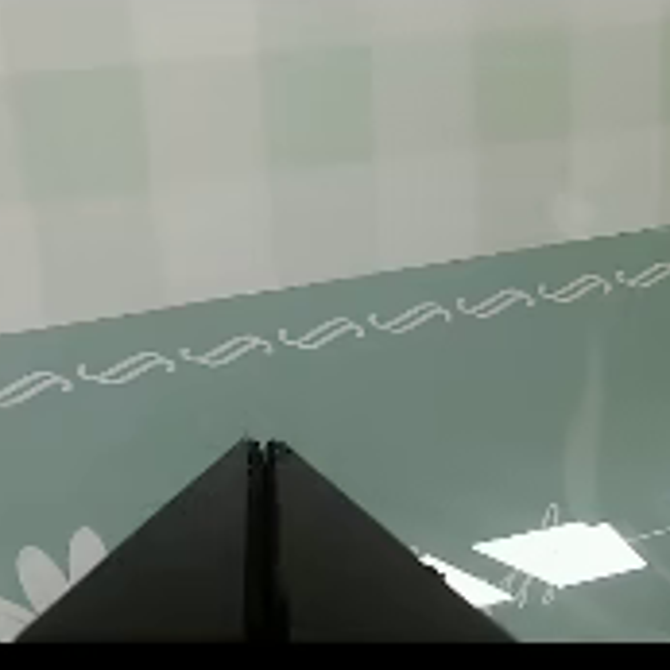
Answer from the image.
Operator: How far away from the viewer does the spot at column 644, row 187 sit?
(A) 14.7 inches (B) 22.7 inches (C) 54.3 inches (D) 35.1 inches
Robot: A
Operator: At what distance from the camera does the spot at column 245, row 110 appear?
(A) 25.4 inches (B) 12.1 inches
Robot: B
Operator: Can you tell how far the spot at column 242, row 207 is from the camera?
(A) 21.3 inches (B) 12.4 inches
Robot: B
